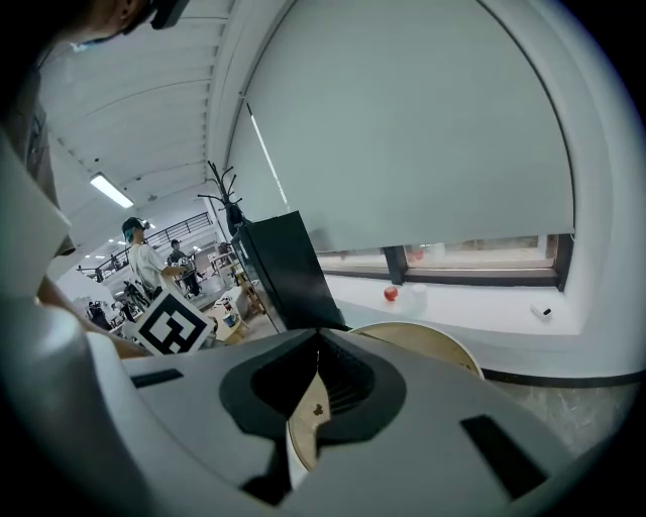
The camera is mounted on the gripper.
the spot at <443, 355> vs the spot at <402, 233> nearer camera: the spot at <443, 355>
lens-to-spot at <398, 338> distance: 57.5 centimeters
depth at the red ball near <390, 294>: 79.2 centimeters
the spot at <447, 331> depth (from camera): 48.8 centimeters
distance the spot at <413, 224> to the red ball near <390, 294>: 39.1 centimeters
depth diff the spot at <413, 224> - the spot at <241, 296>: -147.0 centimeters
